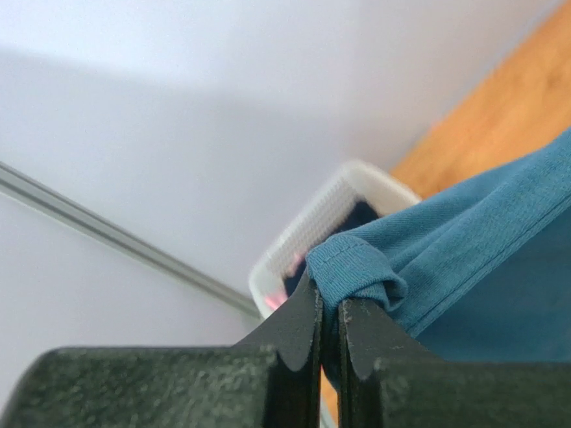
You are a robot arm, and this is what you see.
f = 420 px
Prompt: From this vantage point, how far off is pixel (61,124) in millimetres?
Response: 695

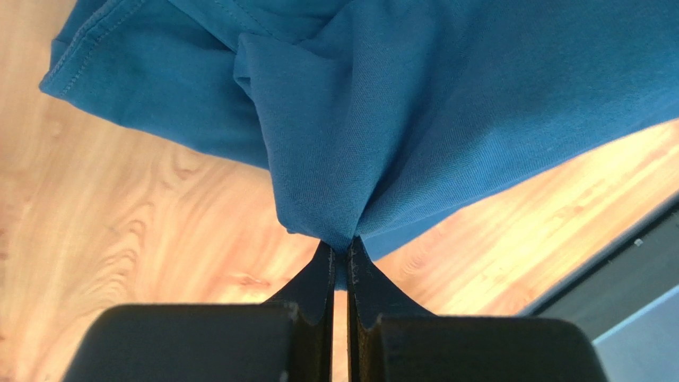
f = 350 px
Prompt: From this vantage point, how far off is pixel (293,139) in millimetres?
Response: 134

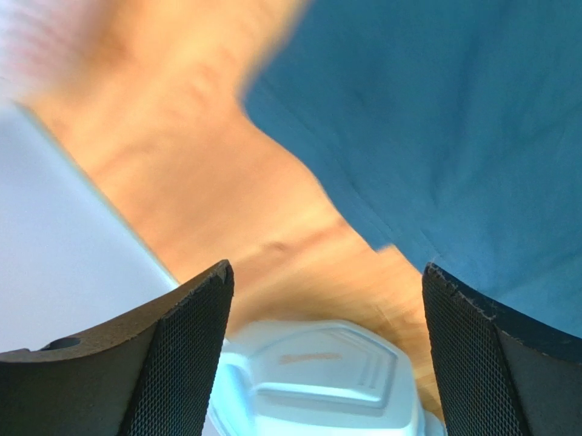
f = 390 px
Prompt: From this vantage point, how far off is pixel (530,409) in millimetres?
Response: 65

